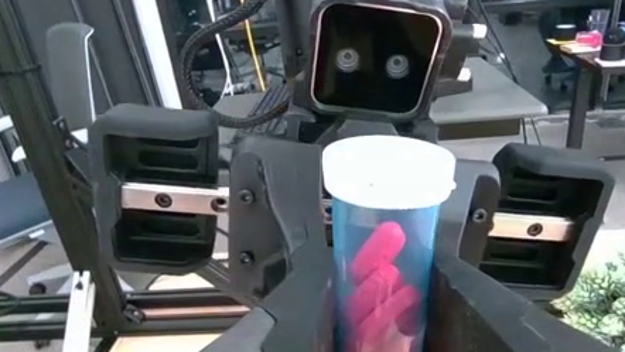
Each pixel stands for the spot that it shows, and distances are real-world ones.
| spatial distance the point at (85, 238) to the point at (79, 88) | 1264 mm. |
| the point at (297, 192) z distance from camera | 135 mm. |
| depth at the point at (92, 19) | 2687 mm. |
